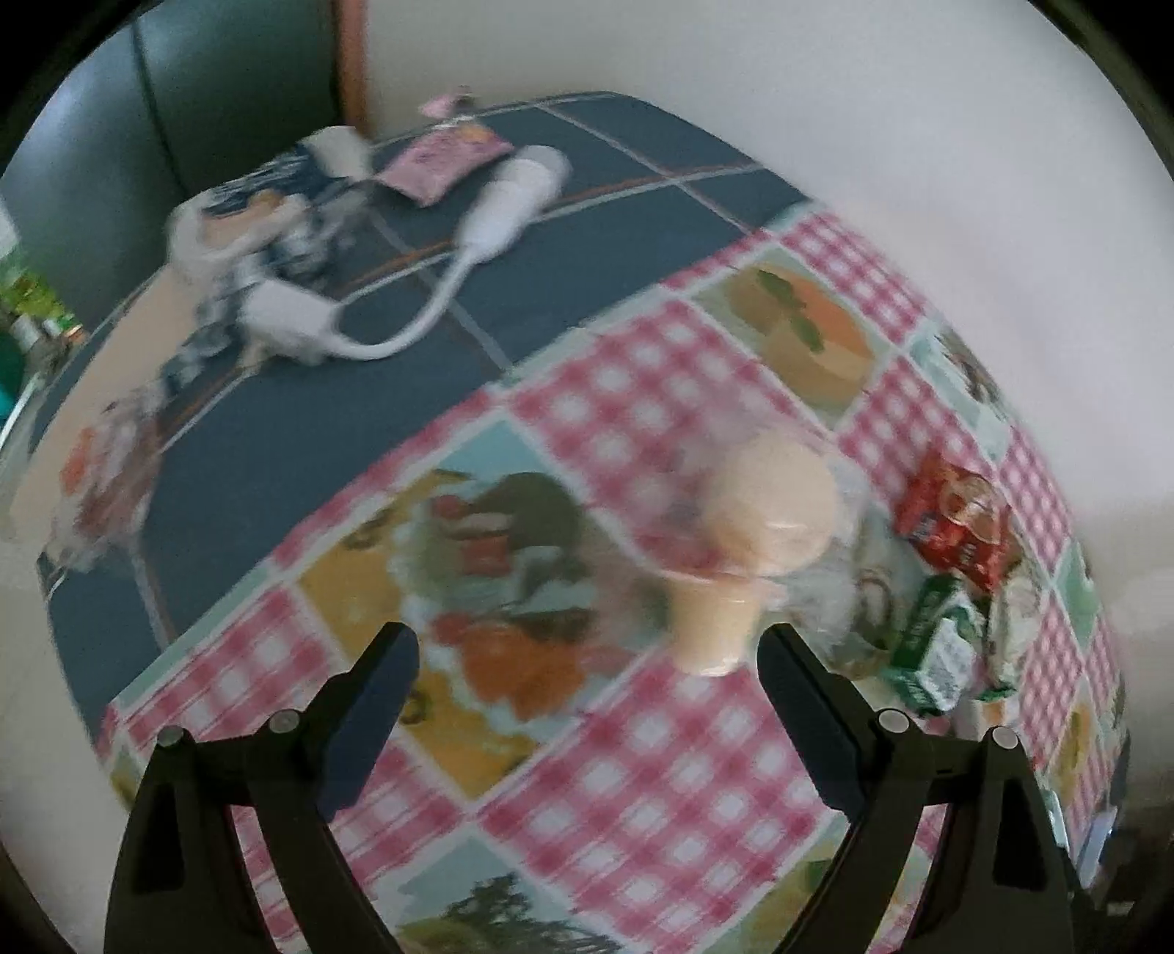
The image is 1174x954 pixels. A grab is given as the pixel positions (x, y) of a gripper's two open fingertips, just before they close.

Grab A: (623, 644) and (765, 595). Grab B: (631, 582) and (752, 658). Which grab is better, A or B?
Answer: B

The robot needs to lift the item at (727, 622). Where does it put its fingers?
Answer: [[657, 550], [740, 685]]

